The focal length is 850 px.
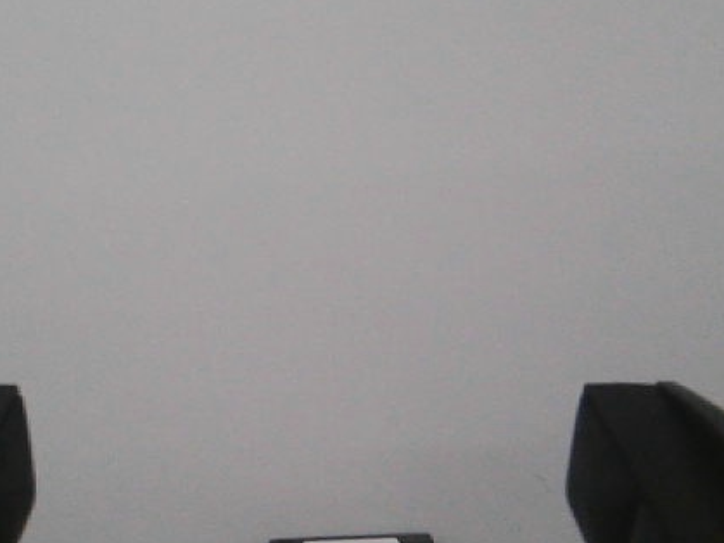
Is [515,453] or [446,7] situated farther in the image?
[515,453]

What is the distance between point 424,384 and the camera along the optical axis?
0.77m

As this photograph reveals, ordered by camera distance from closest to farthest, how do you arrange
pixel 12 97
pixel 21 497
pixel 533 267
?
pixel 21 497 → pixel 12 97 → pixel 533 267

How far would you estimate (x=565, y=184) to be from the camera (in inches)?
29.32

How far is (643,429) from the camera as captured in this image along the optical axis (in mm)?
109

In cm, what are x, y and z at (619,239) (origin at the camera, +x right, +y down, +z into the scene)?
(22.1, -2.8, 75.8)

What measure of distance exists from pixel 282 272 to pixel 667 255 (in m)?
0.33

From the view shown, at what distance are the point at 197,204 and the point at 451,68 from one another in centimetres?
24.5

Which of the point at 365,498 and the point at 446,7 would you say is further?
the point at 365,498

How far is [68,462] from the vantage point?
2.501ft

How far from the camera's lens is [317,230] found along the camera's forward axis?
0.74 metres

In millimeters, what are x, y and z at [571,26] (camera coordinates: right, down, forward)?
(174, -205, 719)

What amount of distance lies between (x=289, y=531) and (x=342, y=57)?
42.6cm

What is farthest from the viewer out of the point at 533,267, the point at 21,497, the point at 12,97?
the point at 533,267

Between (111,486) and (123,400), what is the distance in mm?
82

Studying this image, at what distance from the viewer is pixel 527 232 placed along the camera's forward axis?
0.75m

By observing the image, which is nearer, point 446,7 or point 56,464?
point 446,7

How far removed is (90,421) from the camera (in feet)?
2.48

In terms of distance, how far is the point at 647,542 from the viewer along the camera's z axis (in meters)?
0.10

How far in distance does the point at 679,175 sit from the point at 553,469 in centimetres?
28.1

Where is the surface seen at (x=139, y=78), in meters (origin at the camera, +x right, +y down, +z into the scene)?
(-0.187, -0.162, 0.698)

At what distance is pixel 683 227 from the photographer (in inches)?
29.94

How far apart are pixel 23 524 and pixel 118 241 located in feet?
2.08
